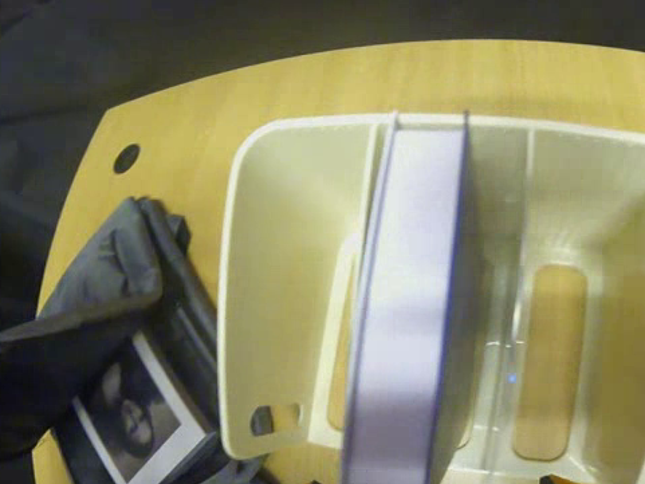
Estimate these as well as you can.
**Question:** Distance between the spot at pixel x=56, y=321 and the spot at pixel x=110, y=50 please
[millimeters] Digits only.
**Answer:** 406

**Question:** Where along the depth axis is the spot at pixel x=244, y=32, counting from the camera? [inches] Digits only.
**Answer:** 18.8

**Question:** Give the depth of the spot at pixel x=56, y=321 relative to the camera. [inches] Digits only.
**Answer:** 11.1

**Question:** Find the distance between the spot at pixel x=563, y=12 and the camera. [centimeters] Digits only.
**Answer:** 32.2

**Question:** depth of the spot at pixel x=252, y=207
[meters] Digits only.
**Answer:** 0.273

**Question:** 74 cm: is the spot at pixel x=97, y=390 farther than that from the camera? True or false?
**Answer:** false

